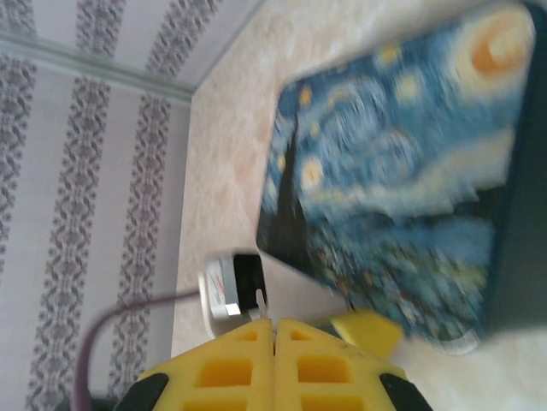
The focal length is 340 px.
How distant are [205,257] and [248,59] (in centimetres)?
32.2

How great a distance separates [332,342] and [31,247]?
726mm

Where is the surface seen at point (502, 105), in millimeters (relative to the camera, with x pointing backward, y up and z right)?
(-118, 37, 81)

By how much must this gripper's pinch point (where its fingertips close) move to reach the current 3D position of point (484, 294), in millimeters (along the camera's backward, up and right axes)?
(-22, 6, 73)

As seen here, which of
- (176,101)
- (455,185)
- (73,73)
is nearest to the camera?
(455,185)

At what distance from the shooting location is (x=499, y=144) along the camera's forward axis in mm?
118

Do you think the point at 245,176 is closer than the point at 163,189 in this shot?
Yes

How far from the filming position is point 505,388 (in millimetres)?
169

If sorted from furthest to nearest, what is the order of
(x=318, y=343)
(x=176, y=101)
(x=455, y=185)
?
1. (x=176, y=101)
2. (x=455, y=185)
3. (x=318, y=343)

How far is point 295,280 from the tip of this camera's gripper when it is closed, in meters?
0.249

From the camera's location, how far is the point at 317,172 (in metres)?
0.202

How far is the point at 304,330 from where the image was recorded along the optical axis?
0.082 m

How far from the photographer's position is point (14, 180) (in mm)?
626

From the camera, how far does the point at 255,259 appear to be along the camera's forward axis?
0.795 feet

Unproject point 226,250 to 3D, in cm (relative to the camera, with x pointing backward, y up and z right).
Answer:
(-49.9, -6.1, -7.0)

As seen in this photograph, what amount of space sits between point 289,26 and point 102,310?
24.54 inches

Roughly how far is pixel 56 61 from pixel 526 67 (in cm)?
80.7

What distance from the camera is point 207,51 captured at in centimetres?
67.1

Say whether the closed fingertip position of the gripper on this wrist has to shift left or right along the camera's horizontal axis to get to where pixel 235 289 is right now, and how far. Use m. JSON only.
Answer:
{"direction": "left", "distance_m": 0.025}

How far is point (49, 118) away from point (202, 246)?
417 millimetres

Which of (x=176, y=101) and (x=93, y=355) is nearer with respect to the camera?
(x=93, y=355)

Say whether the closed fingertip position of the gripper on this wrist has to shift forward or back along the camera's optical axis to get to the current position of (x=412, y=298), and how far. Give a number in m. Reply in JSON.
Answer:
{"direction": "forward", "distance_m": 0.044}

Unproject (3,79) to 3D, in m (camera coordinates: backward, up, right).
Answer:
(-0.636, 0.248, -0.516)

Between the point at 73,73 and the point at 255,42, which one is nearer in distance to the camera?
the point at 255,42

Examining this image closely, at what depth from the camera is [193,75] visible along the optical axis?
0.761 meters

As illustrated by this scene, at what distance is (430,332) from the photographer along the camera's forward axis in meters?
0.130

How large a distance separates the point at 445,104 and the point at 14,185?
74.2 centimetres
